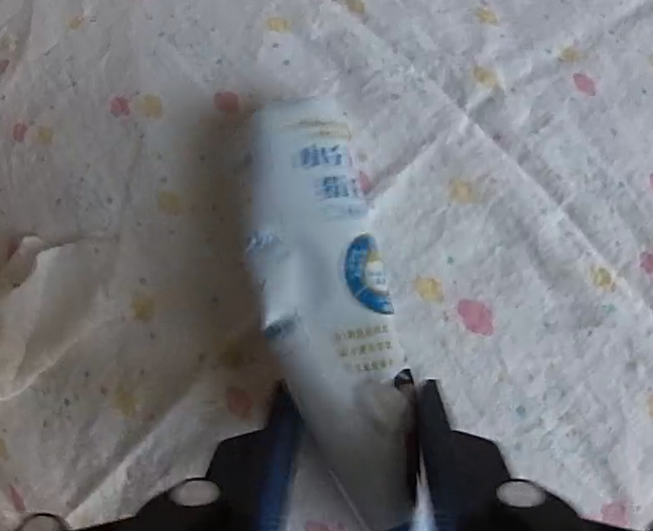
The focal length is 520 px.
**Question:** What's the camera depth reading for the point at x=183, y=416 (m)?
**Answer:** 0.129m

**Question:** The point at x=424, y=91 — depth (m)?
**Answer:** 0.145m

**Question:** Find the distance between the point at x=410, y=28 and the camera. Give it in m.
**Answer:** 0.152m

